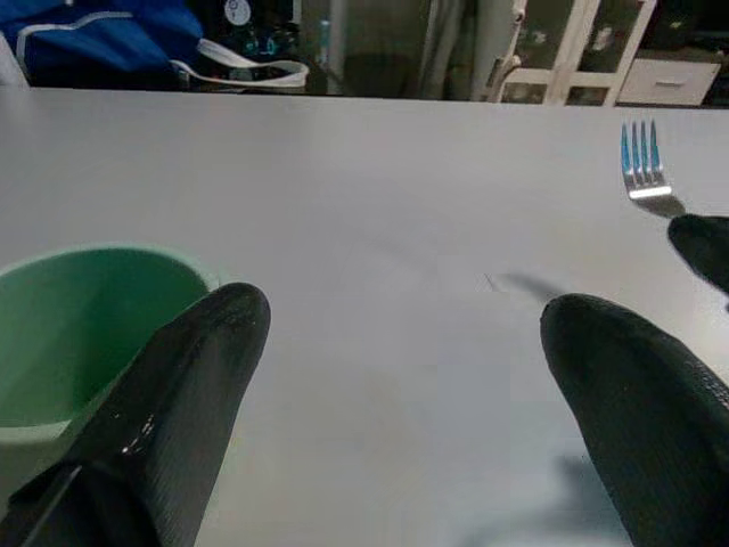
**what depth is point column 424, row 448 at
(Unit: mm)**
208 mm

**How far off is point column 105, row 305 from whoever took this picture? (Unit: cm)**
18.4 cm

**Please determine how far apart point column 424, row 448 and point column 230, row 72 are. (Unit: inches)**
26.2 in

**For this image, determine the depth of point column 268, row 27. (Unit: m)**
0.892 m

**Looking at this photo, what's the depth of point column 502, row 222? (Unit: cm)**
39.3 cm

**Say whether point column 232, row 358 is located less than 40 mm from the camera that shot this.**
no

